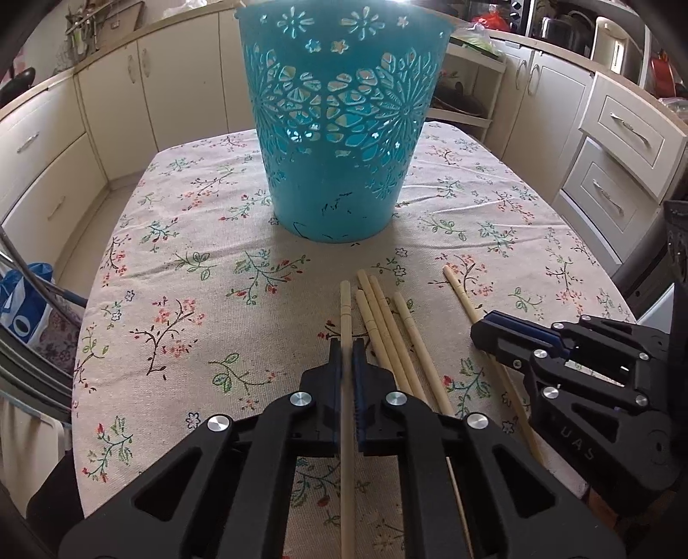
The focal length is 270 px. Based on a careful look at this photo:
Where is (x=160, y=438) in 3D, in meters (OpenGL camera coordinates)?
(-0.093, -0.081, -0.093)

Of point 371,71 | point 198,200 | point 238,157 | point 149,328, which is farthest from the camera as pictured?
point 238,157

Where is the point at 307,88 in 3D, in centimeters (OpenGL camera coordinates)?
(-1.6, 9.0, -10.0)

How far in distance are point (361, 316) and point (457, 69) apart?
123.8 centimetres

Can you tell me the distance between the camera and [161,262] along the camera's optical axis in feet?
0.538

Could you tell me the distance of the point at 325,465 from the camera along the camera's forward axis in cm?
9.9

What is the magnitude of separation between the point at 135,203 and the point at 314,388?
26.6cm

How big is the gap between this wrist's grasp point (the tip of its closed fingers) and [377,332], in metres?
0.025

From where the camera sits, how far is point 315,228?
17.8cm

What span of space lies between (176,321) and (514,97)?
3.937 ft

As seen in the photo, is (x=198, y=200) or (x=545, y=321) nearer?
(x=545, y=321)

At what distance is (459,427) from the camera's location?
0.070 metres

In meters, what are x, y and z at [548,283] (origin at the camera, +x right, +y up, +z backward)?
(0.178, -0.003, -0.178)

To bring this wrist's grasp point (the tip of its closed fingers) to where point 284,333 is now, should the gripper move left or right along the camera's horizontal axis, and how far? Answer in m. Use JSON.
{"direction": "left", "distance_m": 0.031}

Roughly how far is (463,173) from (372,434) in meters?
0.306

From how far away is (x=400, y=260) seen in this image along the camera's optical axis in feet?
0.601

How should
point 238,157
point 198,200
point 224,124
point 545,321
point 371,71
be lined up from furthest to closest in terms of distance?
point 224,124 → point 238,157 → point 198,200 → point 545,321 → point 371,71

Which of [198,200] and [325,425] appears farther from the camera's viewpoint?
[198,200]

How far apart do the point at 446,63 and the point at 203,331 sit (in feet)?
4.133

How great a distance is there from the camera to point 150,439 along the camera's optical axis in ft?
0.298

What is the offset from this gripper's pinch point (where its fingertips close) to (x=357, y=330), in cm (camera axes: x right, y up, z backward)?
(0.9, 0.6, -1.7)

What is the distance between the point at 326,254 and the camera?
7.17 inches

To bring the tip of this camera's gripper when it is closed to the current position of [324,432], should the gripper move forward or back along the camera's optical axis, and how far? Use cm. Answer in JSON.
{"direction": "back", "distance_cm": 6.2}

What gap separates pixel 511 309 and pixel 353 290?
0.115 meters

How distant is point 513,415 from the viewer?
113 millimetres

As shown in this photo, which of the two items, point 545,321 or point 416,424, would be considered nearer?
point 416,424

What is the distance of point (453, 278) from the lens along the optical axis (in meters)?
0.174
